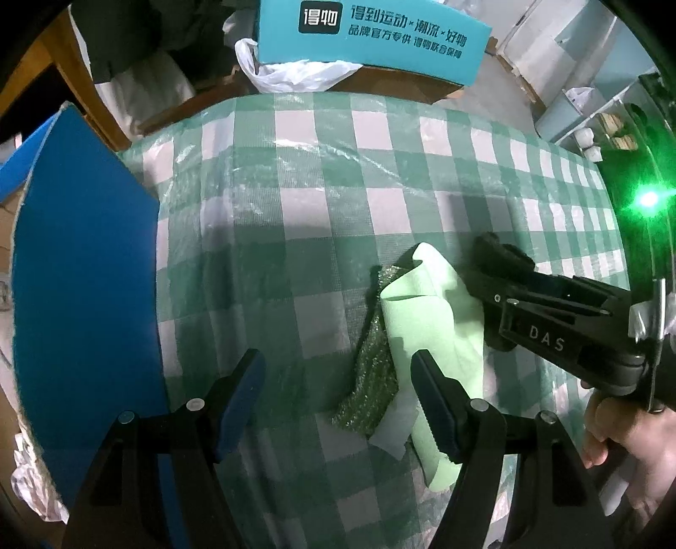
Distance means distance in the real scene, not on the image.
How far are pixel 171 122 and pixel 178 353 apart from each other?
59.6 cm

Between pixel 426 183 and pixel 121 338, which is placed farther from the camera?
pixel 426 183

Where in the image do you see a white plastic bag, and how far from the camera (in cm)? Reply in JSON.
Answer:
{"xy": [292, 71], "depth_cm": 24.6}

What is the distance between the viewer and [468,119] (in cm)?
18.9

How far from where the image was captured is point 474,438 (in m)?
0.060

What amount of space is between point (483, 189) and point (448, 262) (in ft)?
0.285

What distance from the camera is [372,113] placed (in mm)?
174

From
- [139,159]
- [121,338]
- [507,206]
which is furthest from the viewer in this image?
[507,206]

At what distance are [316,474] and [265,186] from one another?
18.3 cm

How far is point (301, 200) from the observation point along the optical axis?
0.157 meters

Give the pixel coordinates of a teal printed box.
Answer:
[372, 38]

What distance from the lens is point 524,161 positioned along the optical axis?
0.209 metres

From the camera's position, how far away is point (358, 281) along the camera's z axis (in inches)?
6.33

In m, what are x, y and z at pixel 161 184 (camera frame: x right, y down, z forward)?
(-0.127, -0.073, 0.147)

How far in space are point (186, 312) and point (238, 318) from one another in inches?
1.42

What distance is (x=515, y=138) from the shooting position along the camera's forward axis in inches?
7.94

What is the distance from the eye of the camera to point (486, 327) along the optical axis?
0.170m

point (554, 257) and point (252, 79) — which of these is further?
point (252, 79)

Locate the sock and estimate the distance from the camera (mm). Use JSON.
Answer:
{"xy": [502, 253], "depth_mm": 147}

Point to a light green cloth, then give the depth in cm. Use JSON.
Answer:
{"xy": [430, 312], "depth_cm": 13.1}

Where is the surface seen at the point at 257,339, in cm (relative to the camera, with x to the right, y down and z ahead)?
(-4.2, 3.0, 13.3)
